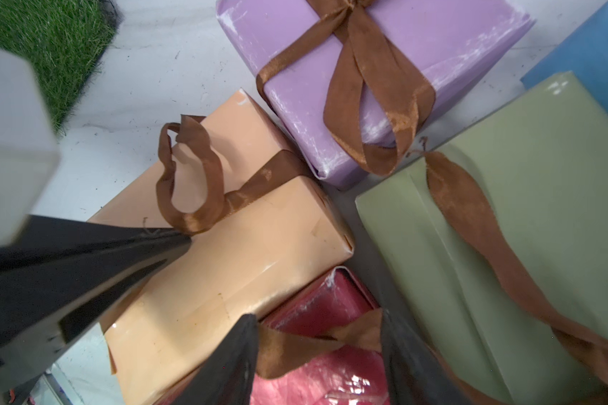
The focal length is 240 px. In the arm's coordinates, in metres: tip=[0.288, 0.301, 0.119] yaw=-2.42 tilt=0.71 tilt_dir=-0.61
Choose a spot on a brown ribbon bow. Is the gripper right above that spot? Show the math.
Brown ribbon bow: at (286, 165)
Going straight down, the gripper lands at: (328, 310)
Gap right in the picture ≈ -0.027 m
Gap up in the picture ≈ 0.074 m
Picture right, in the arm's axes = (cos(yaw), sin(yaw)) = (cos(-2.42), sin(-2.42)) = (-0.751, -0.661)
Picture up, in the arm's axes = (-sin(yaw), cos(yaw)) = (0.661, -0.751)
Move = gap right · picture right + gap up · picture up = -0.027 · (-0.751, -0.661) + 0.074 · (0.661, -0.751) = (0.069, -0.038) m
New position = tip + move = (0.288, 0.301) + (0.069, -0.038) = (0.357, 0.263) m
Length of the move = √(0.069² + (-0.038)²) = 0.079 m
Lined up (within 0.02 m)? 0.079 ≥ 0.02, so no
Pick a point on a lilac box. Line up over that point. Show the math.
Lilac box: at (453, 24)
Going straight down, the gripper lands at: (328, 310)
Gap right in the picture ≈ 0.070 m
Gap up in the picture ≈ 0.136 m
Picture right, in the arm's axes = (cos(yaw), sin(yaw)) = (cos(-2.42), sin(-2.42)) = (-0.751, -0.661)
Picture up, in the arm's axes = (-sin(yaw), cos(yaw)) = (0.661, -0.751)
Move = gap right · picture right + gap up · picture up = 0.070 · (-0.751, -0.661) + 0.136 · (0.661, -0.751) = (0.037, -0.148) m
New position = tip + move = (0.288, 0.301) + (0.037, -0.148) = (0.325, 0.153) m
Length of the move = √(0.037² + (-0.148)²) = 0.153 m
Lined up already (within 0.02 m)? 0.153 ≥ 0.02, so no
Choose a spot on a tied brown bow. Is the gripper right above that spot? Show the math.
Tied brown bow: at (372, 62)
Going straight down, the gripper lands at: (328, 310)
Gap right in the picture ≈ 0.027 m
Gap up in the picture ≈ 0.116 m
Picture right, in the arm's axes = (cos(yaw), sin(yaw)) = (cos(-2.42), sin(-2.42)) = (-0.751, -0.661)
Picture up, in the arm's axes = (-sin(yaw), cos(yaw)) = (0.661, -0.751)
Move = gap right · picture right + gap up · picture up = 0.027 · (-0.751, -0.661) + 0.116 · (0.661, -0.751) = (0.056, -0.105) m
New position = tip + move = (0.288, 0.301) + (0.056, -0.105) = (0.344, 0.196) m
Length of the move = √(0.056² + (-0.105)²) = 0.119 m
Lined up (within 0.02 m)? 0.119 ≥ 0.02, so no
